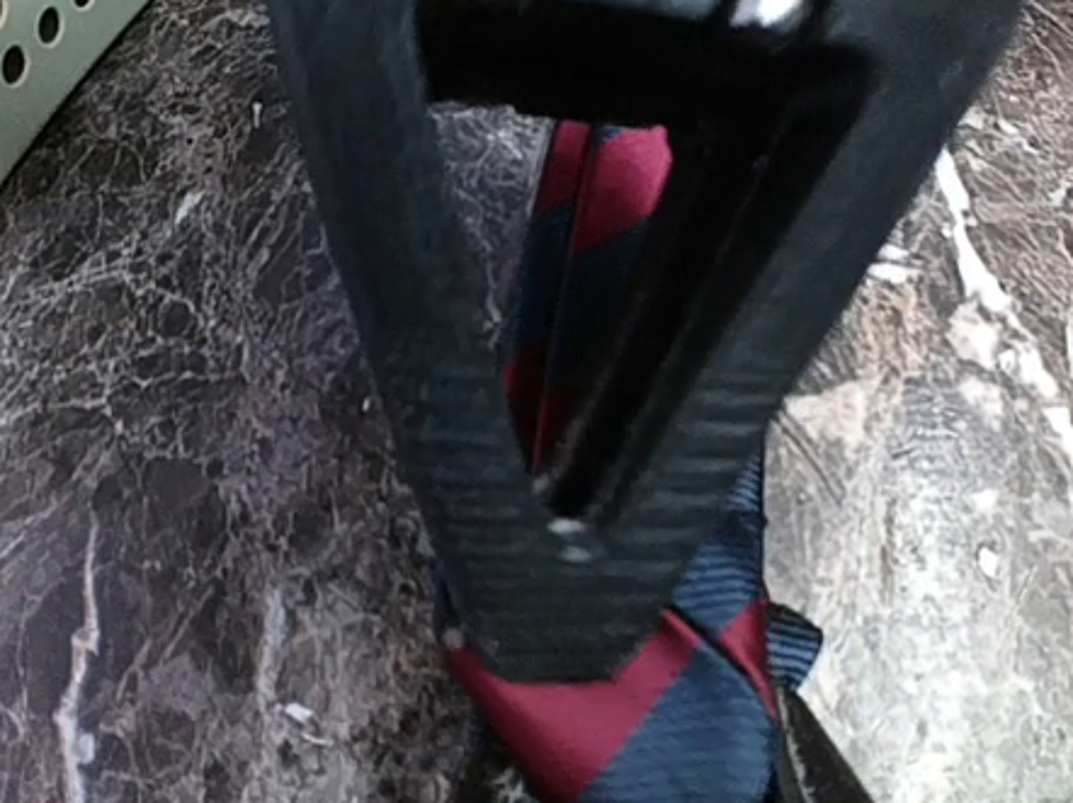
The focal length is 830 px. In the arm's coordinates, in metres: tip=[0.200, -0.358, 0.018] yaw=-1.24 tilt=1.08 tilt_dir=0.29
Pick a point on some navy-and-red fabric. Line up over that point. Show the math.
Navy-and-red fabric: pixel (671, 738)
Going straight down, the gripper lands at: (657, 733)
Gap right in the picture: about -0.001 m
Gap up in the picture: about -0.004 m
Picture right, in the arm's axes = (cos(yaw), sin(yaw)) = (cos(-1.24), sin(-1.24)) = (0.325, -0.946)
Picture up, in the arm's axes = (-sin(yaw), cos(yaw)) = (0.946, 0.325)
Move = gap right * picture right + gap up * picture up = -0.001 * (0.325, -0.946) + (-0.004) * (0.946, 0.325) = (-0.004, 0.000) m
Target = tip + move = (0.200, -0.358) + (-0.004, 0.000) = (0.196, -0.358) m
Distance to move = sqrt((-0.004)^2 + 0.000^2) = 0.004 m
Lined up already (within 0.02 m)? 0.004 < 0.02, so yes
